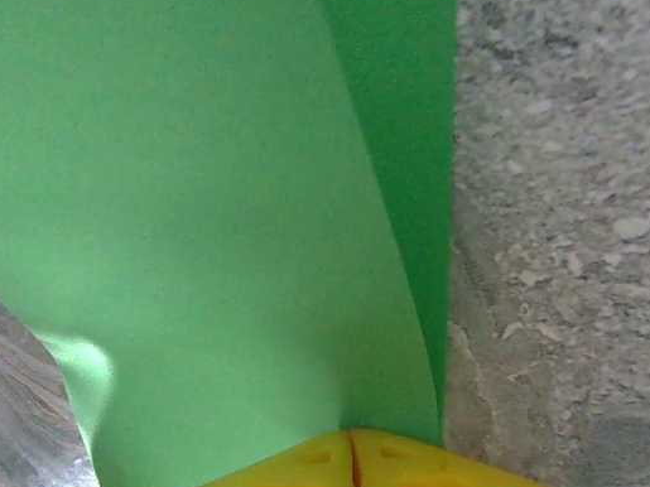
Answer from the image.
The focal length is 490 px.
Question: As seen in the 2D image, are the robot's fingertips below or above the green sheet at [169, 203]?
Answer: below

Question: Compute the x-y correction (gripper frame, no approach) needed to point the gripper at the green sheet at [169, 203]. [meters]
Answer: 0.034 meters to the left / 0.045 meters up

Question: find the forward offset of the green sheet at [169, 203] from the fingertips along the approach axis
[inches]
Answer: 0.5 inches

